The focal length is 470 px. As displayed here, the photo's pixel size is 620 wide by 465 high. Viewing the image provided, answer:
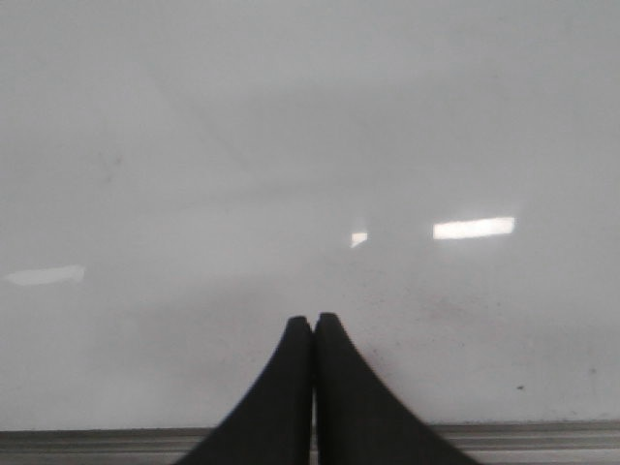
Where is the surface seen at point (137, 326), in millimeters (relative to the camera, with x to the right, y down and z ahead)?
(-71, 42, 191)

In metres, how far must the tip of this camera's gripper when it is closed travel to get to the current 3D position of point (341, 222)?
0.065

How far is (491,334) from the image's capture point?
16.5 cm

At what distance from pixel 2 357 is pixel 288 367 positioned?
0.169 m

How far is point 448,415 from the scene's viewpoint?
0.170 m

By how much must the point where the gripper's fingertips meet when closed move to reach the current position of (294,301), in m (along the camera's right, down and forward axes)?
(-0.008, -0.002, 0.061)

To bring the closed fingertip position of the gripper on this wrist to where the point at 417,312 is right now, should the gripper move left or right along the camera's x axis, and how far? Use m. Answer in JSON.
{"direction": "right", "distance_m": 0.036}

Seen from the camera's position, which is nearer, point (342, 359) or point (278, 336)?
point (342, 359)

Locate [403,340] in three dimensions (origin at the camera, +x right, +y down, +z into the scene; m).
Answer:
(0.032, 0.043, 0.171)

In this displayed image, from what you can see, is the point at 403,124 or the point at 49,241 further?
the point at 49,241

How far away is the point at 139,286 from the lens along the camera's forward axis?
18.9 centimetres

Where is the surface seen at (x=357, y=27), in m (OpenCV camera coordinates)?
(0.015, -0.068, 0.167)

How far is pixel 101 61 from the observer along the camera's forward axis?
0.185 metres

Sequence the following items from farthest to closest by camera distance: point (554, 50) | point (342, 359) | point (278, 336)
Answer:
point (278, 336) > point (554, 50) > point (342, 359)

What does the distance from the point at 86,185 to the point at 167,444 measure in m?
0.107

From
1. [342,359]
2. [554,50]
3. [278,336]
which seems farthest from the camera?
[278,336]

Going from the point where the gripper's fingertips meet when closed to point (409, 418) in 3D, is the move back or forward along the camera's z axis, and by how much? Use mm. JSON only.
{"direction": "back", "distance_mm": 45}

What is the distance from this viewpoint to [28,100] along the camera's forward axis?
18.9 centimetres

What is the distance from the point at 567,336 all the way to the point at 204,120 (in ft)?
0.490

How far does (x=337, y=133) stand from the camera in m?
0.172

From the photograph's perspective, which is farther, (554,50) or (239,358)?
(239,358)

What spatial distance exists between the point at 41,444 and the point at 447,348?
0.564ft

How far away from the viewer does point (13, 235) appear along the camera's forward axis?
0.637 ft

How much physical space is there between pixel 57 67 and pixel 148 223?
70 millimetres

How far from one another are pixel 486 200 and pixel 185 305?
0.391 feet

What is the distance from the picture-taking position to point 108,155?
188 millimetres

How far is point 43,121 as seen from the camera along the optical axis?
0.190m
